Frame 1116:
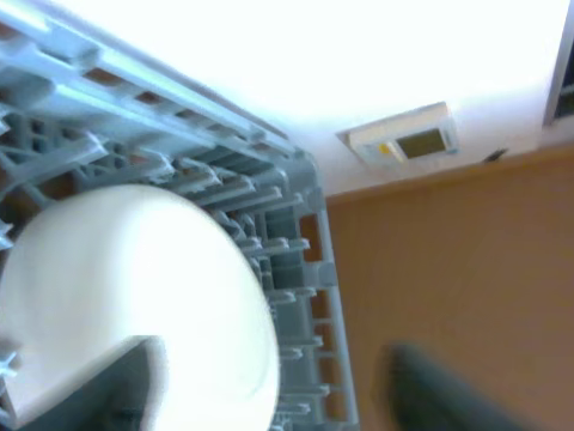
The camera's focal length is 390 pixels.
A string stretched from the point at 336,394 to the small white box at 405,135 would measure 13 inches.
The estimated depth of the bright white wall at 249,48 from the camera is 13 inches.
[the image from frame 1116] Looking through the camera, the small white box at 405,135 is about 20 inches away.
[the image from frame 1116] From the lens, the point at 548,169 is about 24 inches away.
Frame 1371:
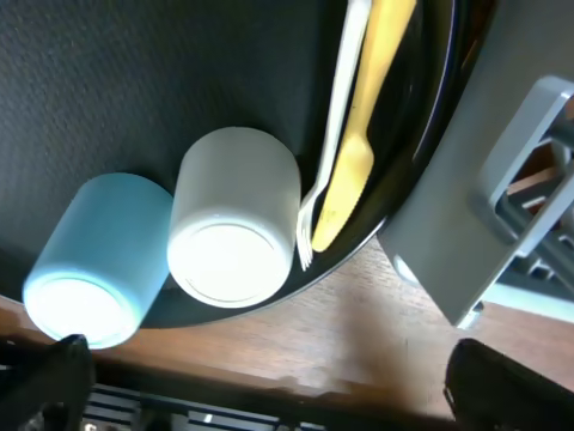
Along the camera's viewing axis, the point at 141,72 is 8 inches out.
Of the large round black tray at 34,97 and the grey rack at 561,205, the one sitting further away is the large round black tray.
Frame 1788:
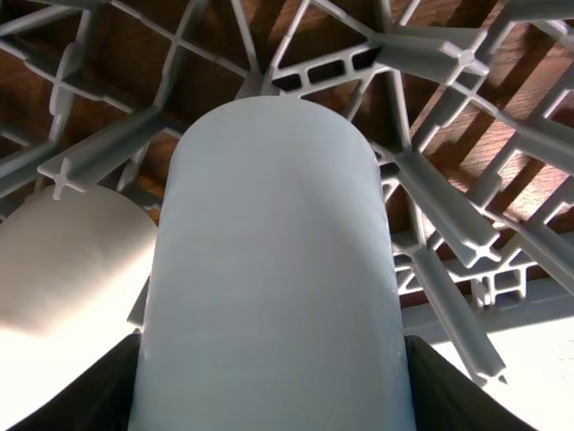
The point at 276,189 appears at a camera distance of 3 inches.
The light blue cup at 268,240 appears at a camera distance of 3 inches.
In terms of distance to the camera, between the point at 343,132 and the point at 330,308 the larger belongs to the point at 343,132.
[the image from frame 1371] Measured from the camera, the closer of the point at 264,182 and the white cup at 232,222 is the white cup at 232,222.
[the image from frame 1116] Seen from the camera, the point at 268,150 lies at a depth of 17 inches.
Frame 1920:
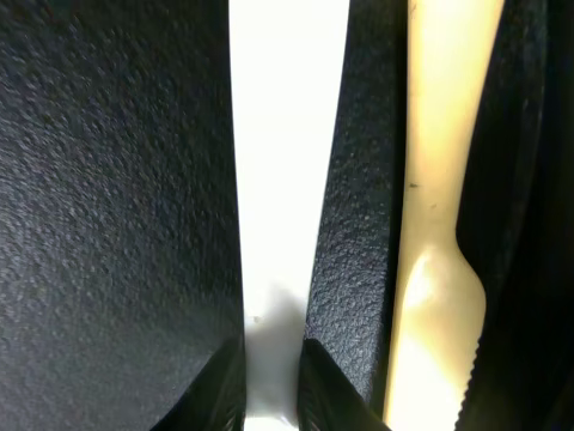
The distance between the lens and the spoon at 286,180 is 4 inches.
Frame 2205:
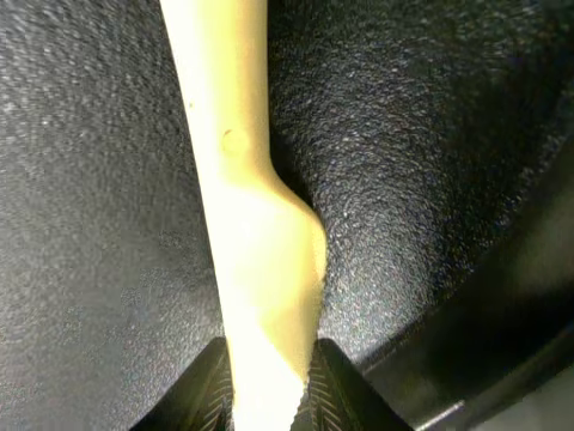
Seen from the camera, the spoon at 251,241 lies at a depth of 3 inches.
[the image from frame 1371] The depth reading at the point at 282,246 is 7 inches.
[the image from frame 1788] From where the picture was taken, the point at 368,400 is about 3 inches away.
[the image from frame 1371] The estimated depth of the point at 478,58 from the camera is 8 inches.
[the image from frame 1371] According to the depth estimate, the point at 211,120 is 9 inches from the camera.
